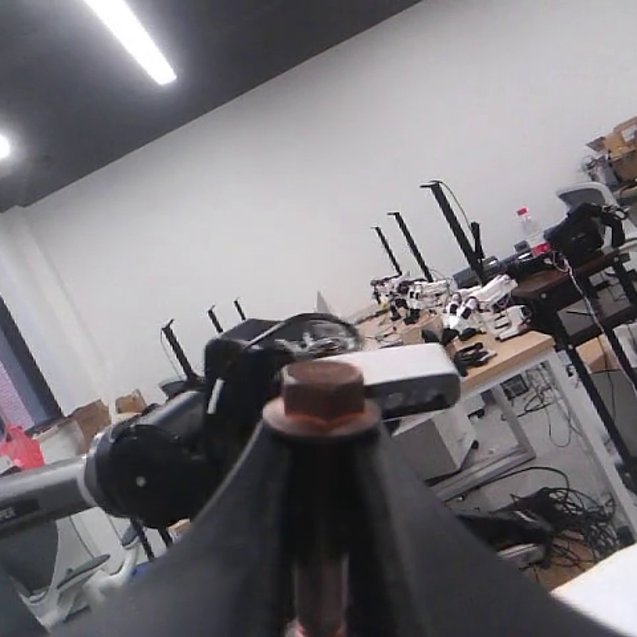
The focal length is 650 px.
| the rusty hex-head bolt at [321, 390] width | 1.4cm |
